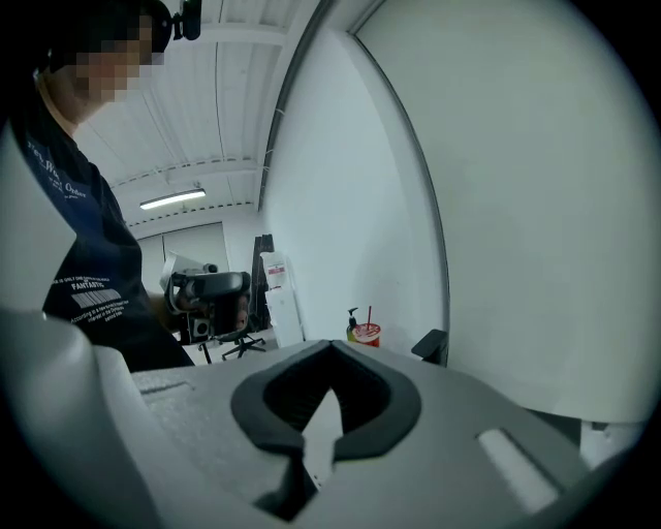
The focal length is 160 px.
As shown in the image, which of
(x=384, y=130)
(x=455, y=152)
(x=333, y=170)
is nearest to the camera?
(x=455, y=152)

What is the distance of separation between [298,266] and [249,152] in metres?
1.899

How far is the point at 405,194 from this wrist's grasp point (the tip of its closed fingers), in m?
0.436

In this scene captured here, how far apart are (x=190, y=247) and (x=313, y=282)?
12.635 ft

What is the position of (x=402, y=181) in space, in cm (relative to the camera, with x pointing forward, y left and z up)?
(39.7, -19.9, 23.4)

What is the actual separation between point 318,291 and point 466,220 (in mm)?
956

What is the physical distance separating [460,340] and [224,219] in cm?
447.1

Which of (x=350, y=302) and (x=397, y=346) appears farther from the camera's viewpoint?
(x=350, y=302)

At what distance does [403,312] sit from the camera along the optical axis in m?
0.472

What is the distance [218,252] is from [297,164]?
11.418 ft

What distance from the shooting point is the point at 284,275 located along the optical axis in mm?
1760

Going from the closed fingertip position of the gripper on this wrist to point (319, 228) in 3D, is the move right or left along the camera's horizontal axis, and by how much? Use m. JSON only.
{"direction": "left", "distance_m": 0.073}

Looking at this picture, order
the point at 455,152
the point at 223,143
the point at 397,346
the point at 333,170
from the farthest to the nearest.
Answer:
the point at 223,143 > the point at 333,170 > the point at 397,346 > the point at 455,152

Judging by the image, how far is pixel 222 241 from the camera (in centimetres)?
337.7

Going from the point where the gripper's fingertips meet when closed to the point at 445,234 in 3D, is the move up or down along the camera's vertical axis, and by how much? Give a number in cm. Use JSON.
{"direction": "up", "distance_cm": 14.0}

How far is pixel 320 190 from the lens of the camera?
81.5cm

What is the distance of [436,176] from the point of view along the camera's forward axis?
15.58 inches

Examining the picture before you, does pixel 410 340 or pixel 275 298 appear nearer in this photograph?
pixel 410 340

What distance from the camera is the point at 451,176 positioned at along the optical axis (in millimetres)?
355

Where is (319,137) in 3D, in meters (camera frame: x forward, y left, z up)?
(0.722, 0.075, 0.687)

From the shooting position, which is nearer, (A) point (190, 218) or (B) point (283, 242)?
(B) point (283, 242)

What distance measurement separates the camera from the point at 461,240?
0.372 meters

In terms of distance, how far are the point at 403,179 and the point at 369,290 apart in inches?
16.50

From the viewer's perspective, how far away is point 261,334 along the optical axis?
8.016ft

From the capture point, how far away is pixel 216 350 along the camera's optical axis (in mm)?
1918

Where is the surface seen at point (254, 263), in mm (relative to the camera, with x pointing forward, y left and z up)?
(2582, 1391, -26)

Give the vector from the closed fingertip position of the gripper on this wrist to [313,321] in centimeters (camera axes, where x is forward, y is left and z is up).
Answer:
(126.2, 17.4, -49.2)
